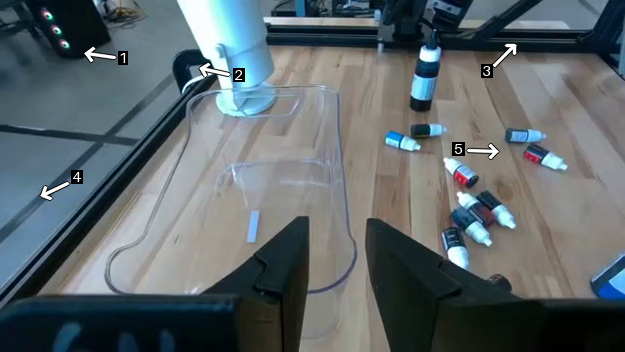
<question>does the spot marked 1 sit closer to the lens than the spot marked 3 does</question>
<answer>No</answer>
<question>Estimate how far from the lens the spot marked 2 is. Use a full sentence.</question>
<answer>The estimated depth of the spot marked 2 from the camera is 24.8 inches.</answer>
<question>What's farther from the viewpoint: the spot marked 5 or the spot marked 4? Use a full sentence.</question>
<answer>Comparing the spot marked 5 with the spot marked 4, the object at greater depth is the spot marked 4.</answer>
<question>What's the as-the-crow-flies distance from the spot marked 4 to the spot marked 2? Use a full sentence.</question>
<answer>As the crow flies, the spot marked 4 to the spot marked 2 is 62.0 inches.</answer>
